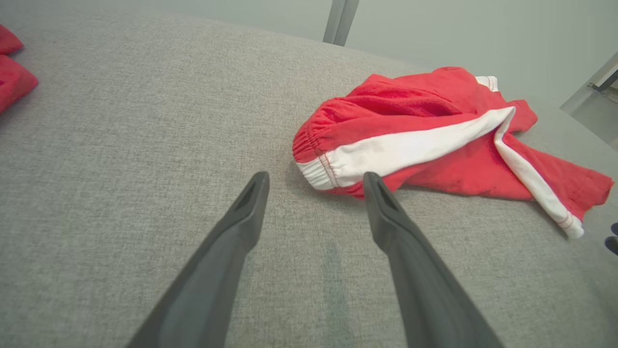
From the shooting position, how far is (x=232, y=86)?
0.208 m

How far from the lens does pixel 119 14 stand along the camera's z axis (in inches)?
10.74

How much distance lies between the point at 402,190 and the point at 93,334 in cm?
18.5

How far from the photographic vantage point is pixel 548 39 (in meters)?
0.711

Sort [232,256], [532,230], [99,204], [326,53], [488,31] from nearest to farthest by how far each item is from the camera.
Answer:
[232,256]
[99,204]
[532,230]
[326,53]
[488,31]

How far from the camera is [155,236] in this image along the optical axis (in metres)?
0.117

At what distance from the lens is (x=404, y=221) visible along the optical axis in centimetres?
7.6

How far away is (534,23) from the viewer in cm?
67.3

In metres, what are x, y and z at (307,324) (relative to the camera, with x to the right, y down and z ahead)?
(-0.001, 0.076, 0.111)

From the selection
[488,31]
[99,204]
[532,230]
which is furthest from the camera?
[488,31]

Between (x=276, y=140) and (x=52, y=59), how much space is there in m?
0.203

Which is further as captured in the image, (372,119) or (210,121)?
(210,121)

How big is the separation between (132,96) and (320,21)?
1.911ft

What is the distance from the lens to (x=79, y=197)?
11.8cm

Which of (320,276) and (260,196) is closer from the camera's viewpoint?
(260,196)

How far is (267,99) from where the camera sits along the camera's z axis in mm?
207

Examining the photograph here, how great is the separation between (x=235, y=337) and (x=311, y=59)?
281mm

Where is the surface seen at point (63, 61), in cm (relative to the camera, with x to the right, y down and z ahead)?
(-20.5, -8.7, 18.3)

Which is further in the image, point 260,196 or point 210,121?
point 210,121

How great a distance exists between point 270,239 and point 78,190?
10.6 cm

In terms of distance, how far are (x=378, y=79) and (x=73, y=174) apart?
21.1 cm

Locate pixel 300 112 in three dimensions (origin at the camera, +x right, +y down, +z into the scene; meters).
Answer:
(-0.008, -0.046, 0.206)

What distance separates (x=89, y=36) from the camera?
21.8cm
